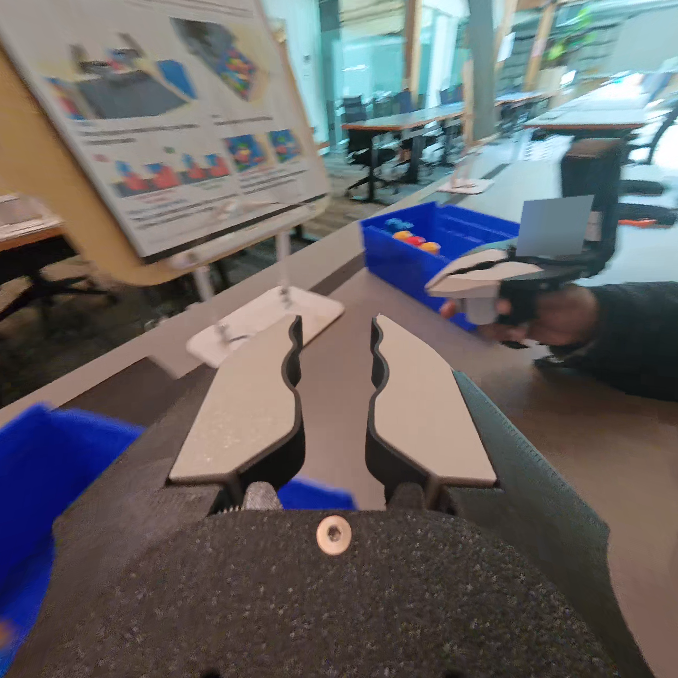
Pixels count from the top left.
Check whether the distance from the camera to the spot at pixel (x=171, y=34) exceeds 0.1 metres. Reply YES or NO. YES.
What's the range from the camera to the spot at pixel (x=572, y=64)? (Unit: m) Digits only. 4.64
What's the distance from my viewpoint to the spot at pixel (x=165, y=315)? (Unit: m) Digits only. 1.62
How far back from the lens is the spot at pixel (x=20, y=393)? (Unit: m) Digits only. 1.35
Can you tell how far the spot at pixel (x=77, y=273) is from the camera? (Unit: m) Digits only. 2.35
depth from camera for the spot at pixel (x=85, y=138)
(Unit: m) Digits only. 0.24
